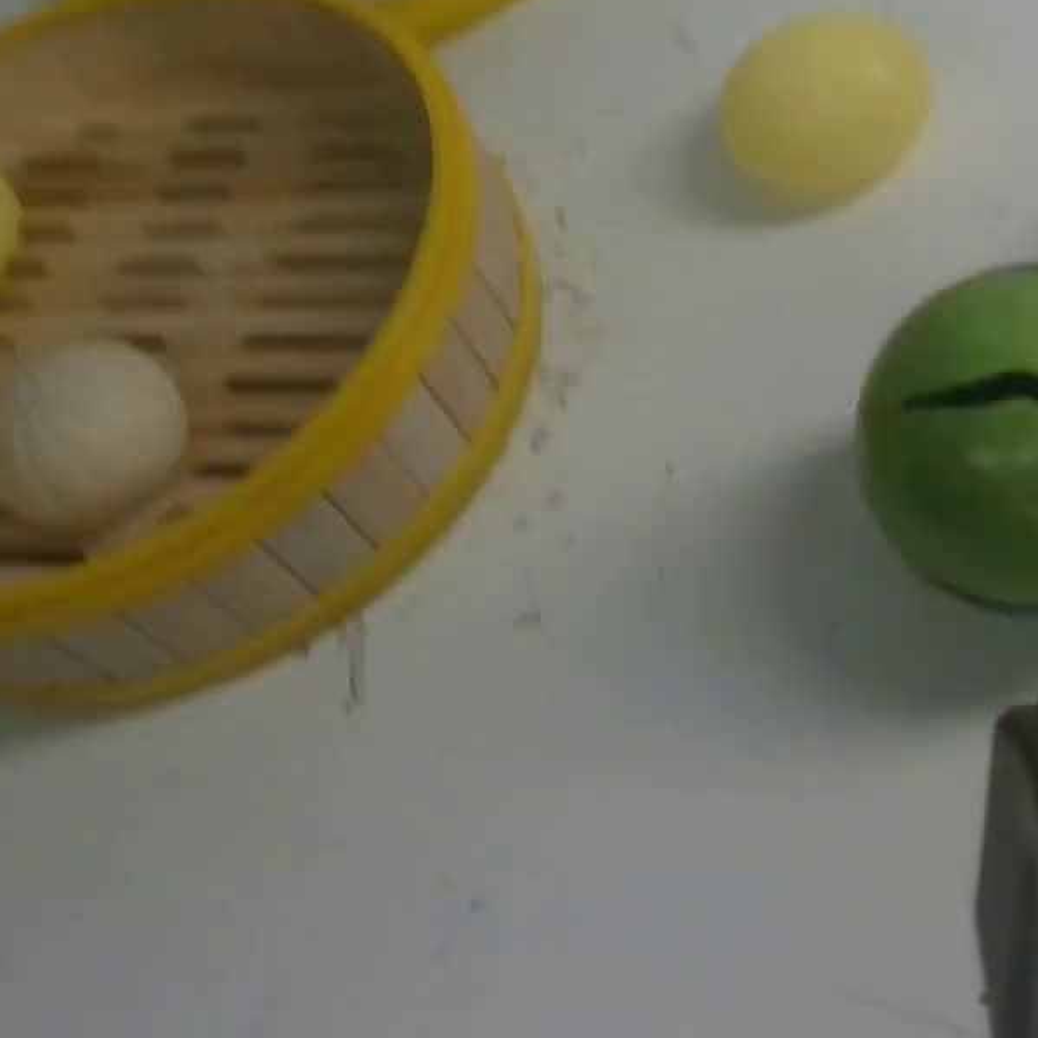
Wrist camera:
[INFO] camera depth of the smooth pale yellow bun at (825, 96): 0.40 m
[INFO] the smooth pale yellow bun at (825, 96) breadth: 0.05 m
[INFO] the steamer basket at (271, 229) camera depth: 0.44 m
